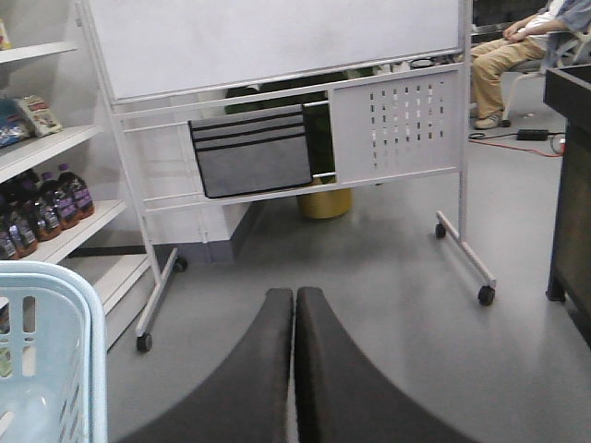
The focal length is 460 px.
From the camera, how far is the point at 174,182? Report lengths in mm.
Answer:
1677 millimetres.
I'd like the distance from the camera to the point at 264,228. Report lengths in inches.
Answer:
81.8 inches.
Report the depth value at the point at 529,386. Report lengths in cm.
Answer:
111.0 centimetres.
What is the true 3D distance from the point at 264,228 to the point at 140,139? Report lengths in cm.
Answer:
66.4 centimetres.
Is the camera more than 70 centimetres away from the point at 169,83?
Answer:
Yes.
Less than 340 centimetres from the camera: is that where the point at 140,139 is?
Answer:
Yes.
